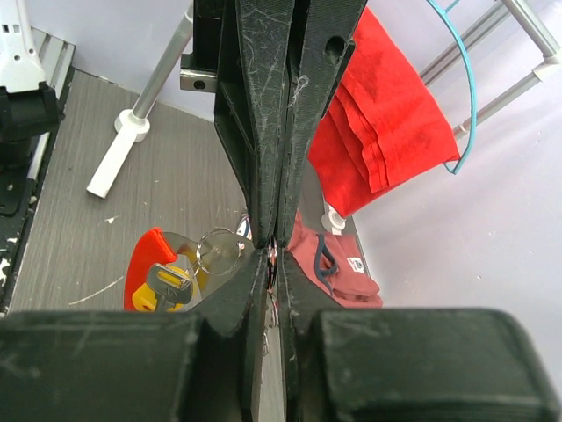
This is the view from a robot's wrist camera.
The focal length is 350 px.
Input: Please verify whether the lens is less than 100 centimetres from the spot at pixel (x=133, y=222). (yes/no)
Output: yes
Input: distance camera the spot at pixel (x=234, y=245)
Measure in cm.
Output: 15.3 centimetres
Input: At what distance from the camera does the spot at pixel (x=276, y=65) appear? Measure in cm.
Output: 12.3 centimetres
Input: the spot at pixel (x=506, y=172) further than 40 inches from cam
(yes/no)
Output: no
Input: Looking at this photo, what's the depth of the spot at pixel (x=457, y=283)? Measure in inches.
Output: 27.5 inches
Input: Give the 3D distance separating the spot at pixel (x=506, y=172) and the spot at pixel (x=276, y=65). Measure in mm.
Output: 709 millimetres
